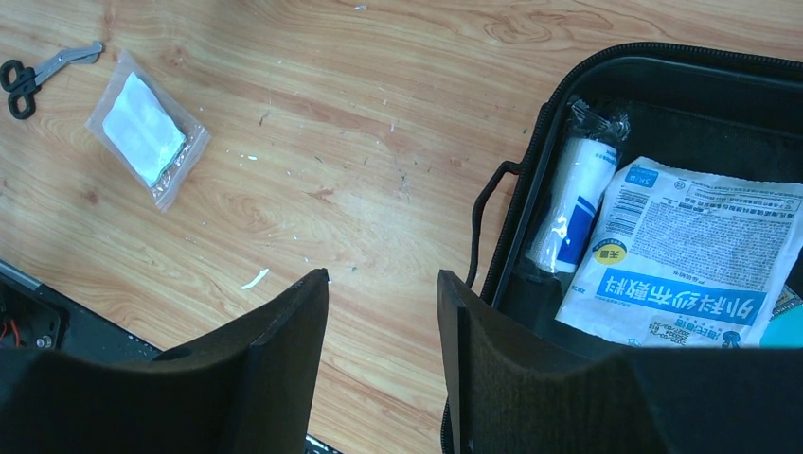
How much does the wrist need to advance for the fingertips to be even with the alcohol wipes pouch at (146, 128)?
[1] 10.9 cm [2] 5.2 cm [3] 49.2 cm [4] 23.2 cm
4
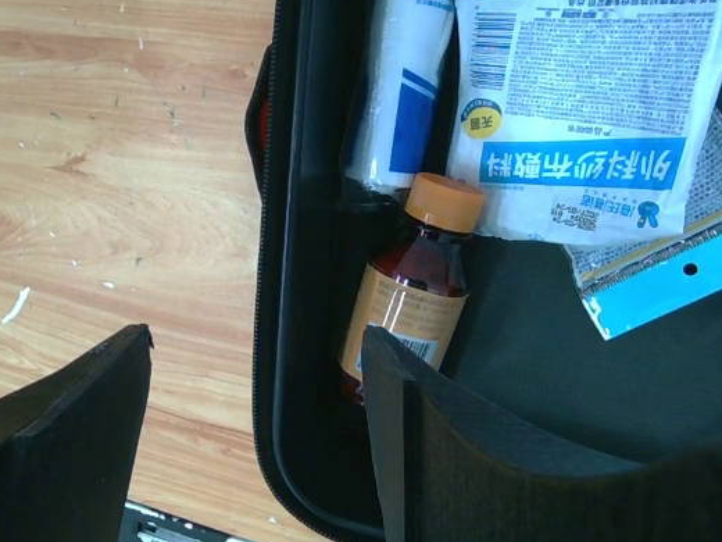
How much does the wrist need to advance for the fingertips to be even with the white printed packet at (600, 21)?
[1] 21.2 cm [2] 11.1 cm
2
